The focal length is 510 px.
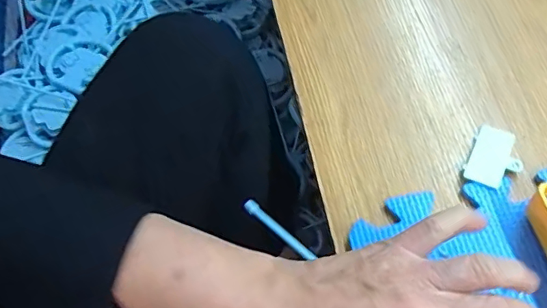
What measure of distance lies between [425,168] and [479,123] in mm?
59

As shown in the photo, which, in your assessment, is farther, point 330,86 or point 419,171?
point 330,86

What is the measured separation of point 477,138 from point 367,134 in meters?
0.08

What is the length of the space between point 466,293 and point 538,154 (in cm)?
16.6

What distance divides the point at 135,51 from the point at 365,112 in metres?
0.20

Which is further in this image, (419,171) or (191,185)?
(191,185)

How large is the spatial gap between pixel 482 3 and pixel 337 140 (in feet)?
0.61

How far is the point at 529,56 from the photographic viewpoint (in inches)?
15.92

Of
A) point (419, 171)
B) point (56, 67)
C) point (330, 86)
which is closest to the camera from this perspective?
point (419, 171)

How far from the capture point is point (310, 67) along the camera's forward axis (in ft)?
1.36

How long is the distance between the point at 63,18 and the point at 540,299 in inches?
35.14

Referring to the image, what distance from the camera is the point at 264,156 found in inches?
17.20

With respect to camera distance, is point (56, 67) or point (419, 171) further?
point (56, 67)

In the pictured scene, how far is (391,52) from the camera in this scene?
1.388 ft

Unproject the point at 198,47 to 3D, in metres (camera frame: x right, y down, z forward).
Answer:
(-0.061, -0.088, 0.425)

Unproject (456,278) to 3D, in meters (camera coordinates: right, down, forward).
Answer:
(0.092, 0.062, 0.251)

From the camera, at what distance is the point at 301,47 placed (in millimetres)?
425

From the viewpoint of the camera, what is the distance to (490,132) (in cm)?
37.5

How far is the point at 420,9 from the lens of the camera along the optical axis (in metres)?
0.44

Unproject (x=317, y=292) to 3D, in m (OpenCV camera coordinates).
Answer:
(0.023, 0.069, 0.256)

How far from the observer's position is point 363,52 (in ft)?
1.40

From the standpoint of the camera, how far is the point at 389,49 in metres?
0.42

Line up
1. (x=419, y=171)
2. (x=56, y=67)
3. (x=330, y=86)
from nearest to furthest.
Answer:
(x=419, y=171), (x=330, y=86), (x=56, y=67)
